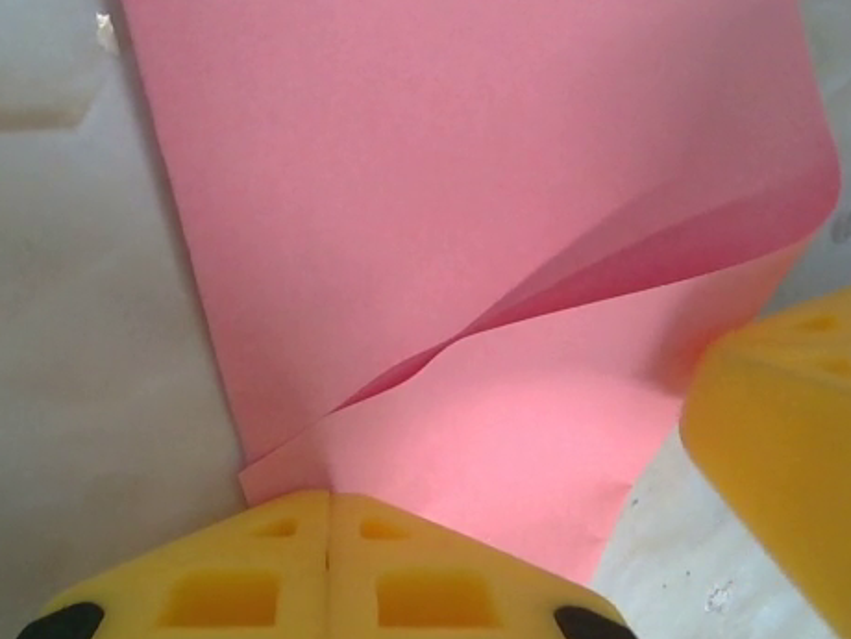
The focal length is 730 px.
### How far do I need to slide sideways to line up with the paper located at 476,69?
1.7 centimetres to the right.

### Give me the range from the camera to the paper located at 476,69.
8.5 centimetres.

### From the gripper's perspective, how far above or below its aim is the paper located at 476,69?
5.5 centimetres up.

